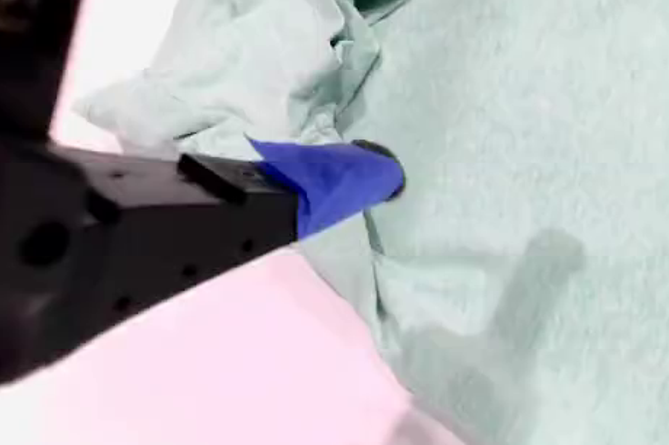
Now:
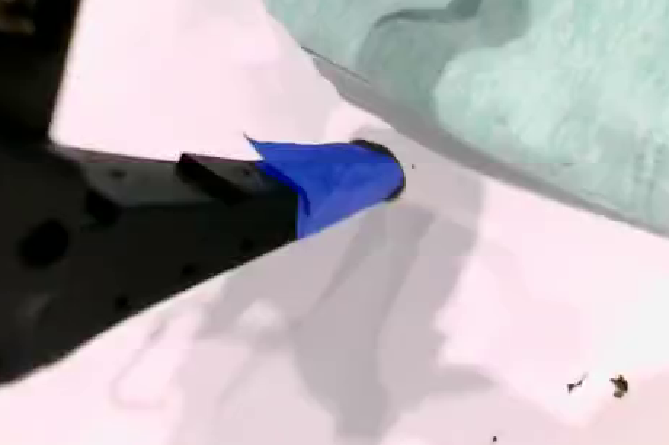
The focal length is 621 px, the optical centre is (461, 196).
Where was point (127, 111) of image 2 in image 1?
[263, 293]
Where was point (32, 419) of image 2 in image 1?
out of view
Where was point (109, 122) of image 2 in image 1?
[248, 303]
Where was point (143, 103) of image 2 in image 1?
[277, 286]
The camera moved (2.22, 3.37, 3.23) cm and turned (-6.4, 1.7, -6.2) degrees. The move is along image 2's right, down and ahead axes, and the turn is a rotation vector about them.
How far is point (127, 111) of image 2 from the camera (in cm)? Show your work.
In image 1: (263, 293)
Lens distortion: too large to triangulate
Depth by eye: about 19.6 cm
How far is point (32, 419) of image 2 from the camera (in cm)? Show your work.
In image 1: out of view, so can't triangulate
Depth by eye: about 18.0 cm
